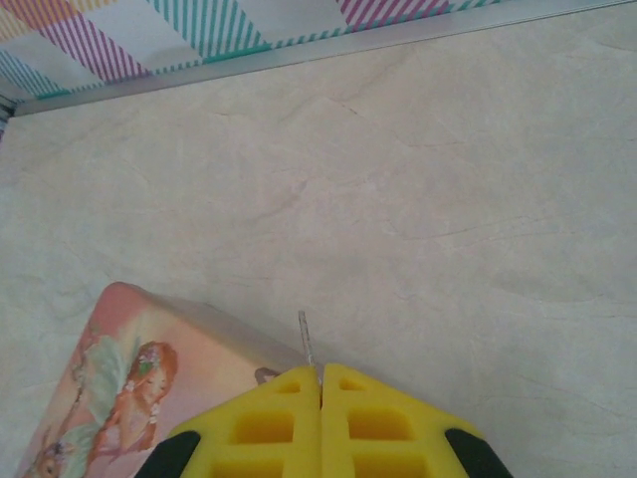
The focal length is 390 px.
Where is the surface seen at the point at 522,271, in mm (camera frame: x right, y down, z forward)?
(121, 18, 226)

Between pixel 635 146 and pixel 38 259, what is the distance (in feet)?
1.82

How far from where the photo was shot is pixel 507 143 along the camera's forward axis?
24.9 centimetres

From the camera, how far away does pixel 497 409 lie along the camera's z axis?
0.21 m

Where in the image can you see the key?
(306, 340)

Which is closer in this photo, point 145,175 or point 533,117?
point 533,117

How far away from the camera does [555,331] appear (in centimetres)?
21.0

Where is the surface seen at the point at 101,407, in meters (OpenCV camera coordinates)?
(-0.122, 0.096, 0.222)

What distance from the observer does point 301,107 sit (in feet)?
1.10

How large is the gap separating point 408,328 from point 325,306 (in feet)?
0.19

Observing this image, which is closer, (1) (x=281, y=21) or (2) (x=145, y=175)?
(1) (x=281, y=21)

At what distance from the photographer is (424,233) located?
257mm

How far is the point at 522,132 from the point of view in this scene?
0.810 ft

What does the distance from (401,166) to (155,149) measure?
265 mm

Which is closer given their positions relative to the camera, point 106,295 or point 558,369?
point 558,369

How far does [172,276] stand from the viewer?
1.135 feet

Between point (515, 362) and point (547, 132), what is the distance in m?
0.14

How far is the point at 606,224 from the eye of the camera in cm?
21.3
